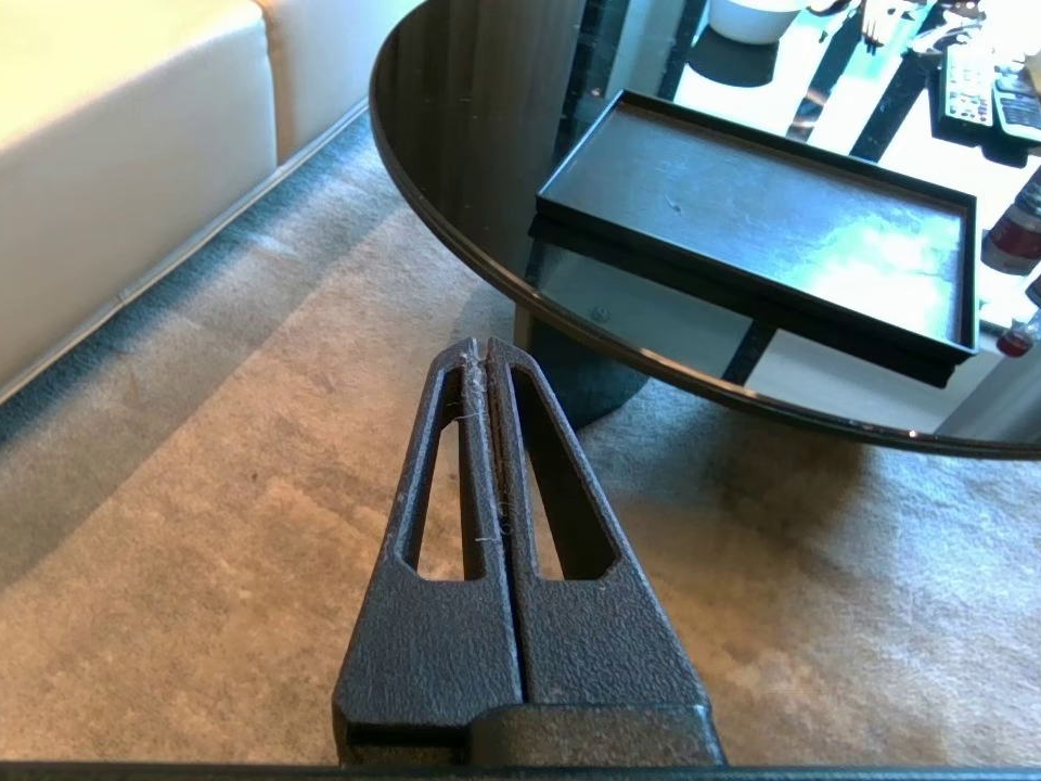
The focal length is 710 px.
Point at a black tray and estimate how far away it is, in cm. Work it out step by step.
Location: (804, 237)
Edge pixels: (572, 149), (975, 298)
Span in pixels = sqrt((975 - 572)**2 + (298 - 149)**2) = 430 px
True span ~ 36.3 cm
Depth = focal length * true span / span in pixels = 710 * 36.3 / 430 = 59.9 cm
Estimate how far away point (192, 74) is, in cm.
91.5
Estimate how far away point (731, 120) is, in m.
0.728
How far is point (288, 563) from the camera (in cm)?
88.1
